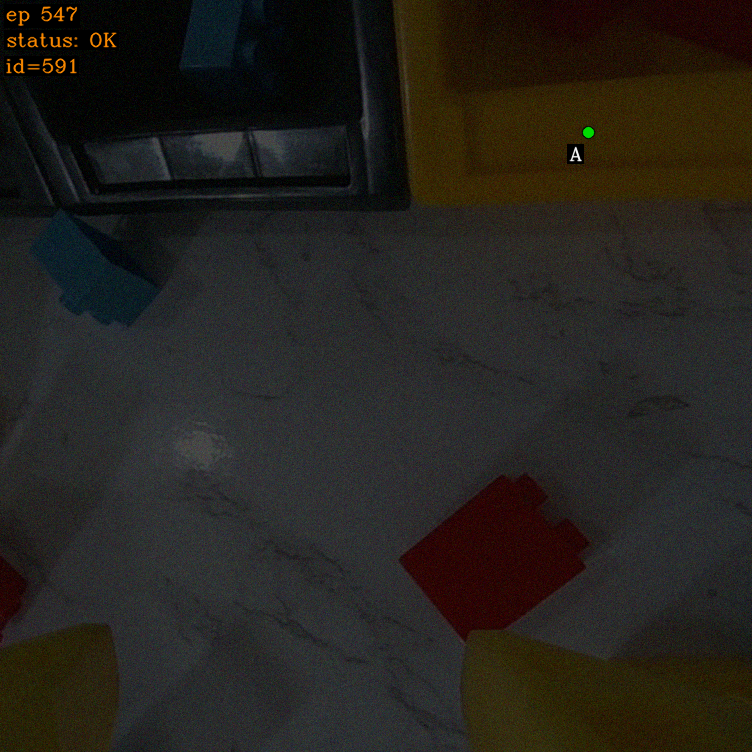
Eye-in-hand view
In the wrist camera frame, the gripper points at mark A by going up.
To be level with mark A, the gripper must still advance 10.0 cm.
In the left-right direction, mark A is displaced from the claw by 7.1 cm to the right.
